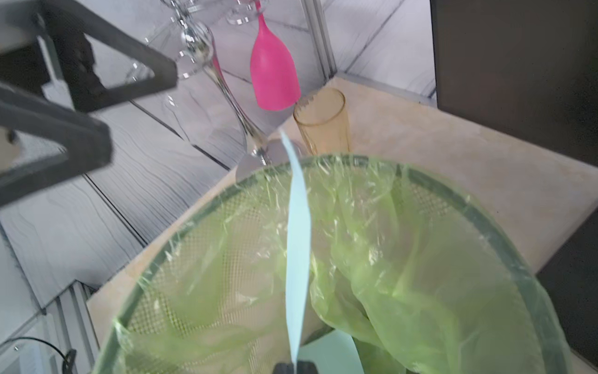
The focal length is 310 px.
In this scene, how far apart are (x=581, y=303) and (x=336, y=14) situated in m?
0.589

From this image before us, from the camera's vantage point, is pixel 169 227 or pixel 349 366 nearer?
pixel 349 366

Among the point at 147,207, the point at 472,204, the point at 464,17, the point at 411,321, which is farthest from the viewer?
the point at 147,207

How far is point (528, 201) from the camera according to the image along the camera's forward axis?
0.415 m

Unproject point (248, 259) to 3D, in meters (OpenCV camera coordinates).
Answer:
(-0.041, 0.056, 0.257)

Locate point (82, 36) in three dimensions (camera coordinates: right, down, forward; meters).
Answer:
(-0.130, -0.084, 0.186)

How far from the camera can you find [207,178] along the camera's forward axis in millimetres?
678

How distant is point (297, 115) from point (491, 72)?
25.8 cm

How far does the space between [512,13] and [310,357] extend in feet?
1.141

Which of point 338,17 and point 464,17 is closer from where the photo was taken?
point 464,17

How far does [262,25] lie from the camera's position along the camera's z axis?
0.458 metres

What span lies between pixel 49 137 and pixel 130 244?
1.901ft

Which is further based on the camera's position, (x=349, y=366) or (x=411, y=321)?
(x=349, y=366)

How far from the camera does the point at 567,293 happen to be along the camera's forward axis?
339 millimetres

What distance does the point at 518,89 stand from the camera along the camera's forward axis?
10.73 inches

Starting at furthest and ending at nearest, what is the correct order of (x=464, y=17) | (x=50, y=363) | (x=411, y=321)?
1. (x=50, y=363)
2. (x=464, y=17)
3. (x=411, y=321)

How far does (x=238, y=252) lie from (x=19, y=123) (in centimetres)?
16.4

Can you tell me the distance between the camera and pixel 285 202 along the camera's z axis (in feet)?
0.799

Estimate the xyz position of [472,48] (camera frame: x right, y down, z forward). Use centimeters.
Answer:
(15.8, -11.7, 28.4)

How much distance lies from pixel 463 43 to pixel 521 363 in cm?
25.4

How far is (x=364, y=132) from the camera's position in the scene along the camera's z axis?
588 millimetres

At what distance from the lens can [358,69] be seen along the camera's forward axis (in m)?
0.708

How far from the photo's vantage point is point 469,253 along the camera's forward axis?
16.4cm
